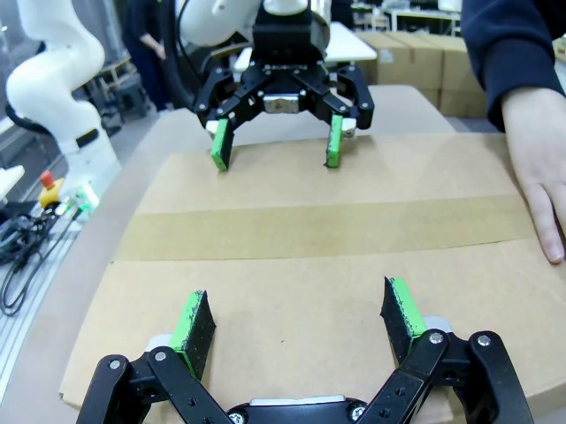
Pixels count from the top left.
distance camera to point <256, 329> - 14.5 centimeters
measured depth of point <503, 289> - 13.8 centimeters
point <428, 45>–point <158, 185> distance - 260.3 centimeters
depth order point <467, 364> vs point <158, 185> - farther - point <158, 185>
point <434, 86> z-depth - 224.6 centimeters
dist point <434, 86> to point <467, 364> - 269.7 centimeters
far object point <428, 45> vs point <351, 287> - point <428, 45>
